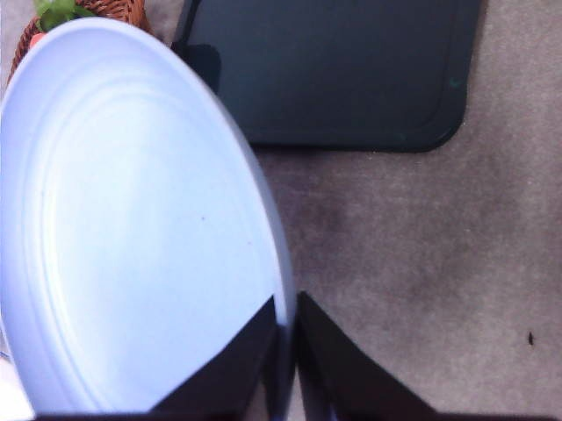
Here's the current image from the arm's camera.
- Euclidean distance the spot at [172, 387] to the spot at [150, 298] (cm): 4
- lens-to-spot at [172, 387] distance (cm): 16
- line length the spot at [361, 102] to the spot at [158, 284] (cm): 17
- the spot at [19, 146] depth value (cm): 19
